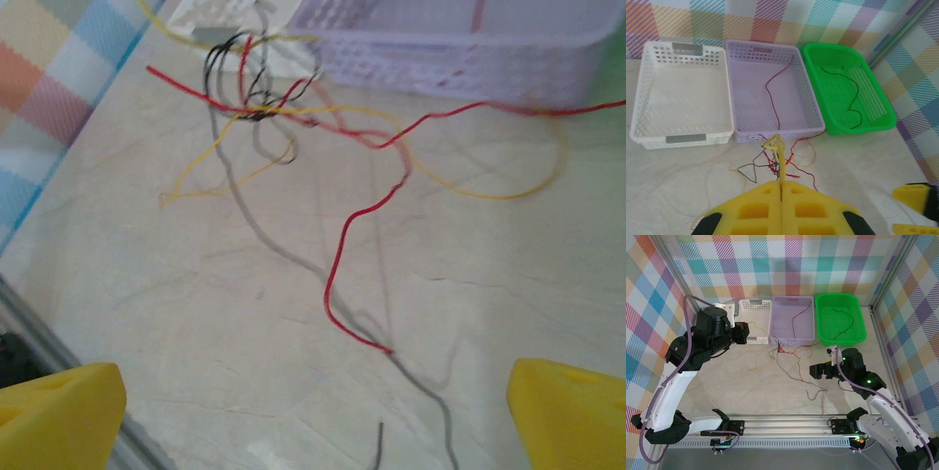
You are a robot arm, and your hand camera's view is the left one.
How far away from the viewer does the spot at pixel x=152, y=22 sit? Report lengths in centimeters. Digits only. 70.0
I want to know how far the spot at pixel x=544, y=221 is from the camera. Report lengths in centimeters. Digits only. 26.8
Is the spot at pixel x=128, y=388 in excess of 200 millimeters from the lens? yes
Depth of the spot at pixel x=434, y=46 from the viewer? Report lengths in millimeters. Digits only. 273
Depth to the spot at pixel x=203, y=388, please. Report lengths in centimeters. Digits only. 34.6
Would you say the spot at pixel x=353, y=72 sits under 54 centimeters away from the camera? yes
